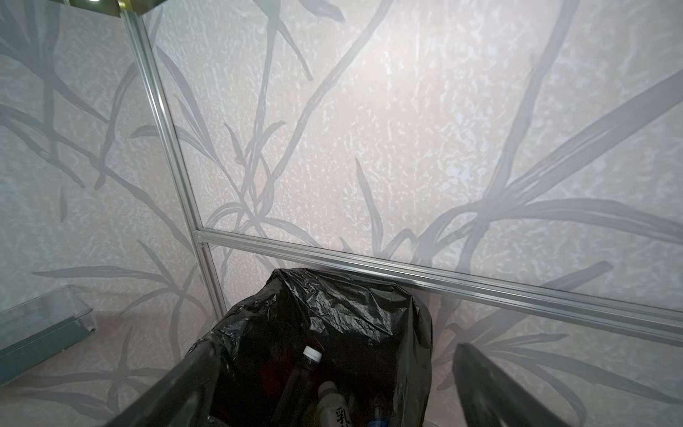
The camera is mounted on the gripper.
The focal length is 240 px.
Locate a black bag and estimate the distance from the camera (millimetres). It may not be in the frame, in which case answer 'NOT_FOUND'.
<333, 295>, 452 millimetres
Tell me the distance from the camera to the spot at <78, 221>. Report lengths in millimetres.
I'd estimate 545 millimetres.
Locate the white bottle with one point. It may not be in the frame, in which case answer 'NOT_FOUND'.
<333, 406>
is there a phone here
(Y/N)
N
